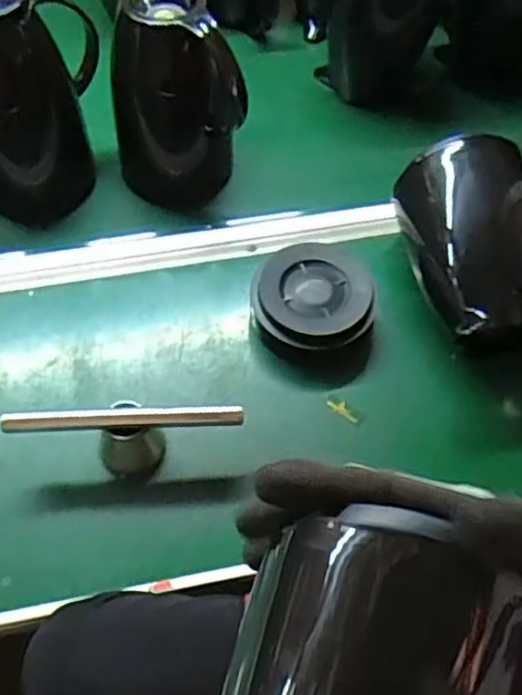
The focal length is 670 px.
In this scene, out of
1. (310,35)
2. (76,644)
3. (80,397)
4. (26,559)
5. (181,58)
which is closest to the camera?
(76,644)

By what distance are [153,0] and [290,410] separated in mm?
414

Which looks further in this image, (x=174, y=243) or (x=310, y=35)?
(x=310, y=35)

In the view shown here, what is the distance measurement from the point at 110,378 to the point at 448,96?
57.6 centimetres

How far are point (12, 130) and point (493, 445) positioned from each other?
0.573 metres

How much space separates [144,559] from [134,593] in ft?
0.113

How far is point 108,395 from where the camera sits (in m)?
0.632

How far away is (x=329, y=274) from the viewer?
26.68 inches

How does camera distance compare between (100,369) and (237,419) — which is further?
(100,369)

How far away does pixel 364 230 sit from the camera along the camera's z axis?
76.3 centimetres

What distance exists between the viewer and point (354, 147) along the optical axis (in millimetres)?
820

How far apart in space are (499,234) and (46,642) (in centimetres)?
63.5

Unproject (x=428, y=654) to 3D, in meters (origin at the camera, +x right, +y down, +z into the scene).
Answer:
(0.082, 0.151, 0.320)

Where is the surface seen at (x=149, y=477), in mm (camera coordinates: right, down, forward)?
(-102, 119, 598)

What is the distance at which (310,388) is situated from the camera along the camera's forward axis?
659 mm

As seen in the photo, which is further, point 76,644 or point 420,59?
point 420,59

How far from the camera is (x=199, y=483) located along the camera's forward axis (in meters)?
0.601

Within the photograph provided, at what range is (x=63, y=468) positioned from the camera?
592 mm

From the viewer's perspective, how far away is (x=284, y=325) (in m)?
0.643

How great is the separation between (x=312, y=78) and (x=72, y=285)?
42.1 centimetres

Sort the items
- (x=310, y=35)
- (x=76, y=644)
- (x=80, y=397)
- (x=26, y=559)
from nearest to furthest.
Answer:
(x=76, y=644) → (x=26, y=559) → (x=80, y=397) → (x=310, y=35)

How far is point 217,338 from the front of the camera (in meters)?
0.673

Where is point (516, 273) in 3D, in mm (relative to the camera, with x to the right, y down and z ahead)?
(306, -87, 827)
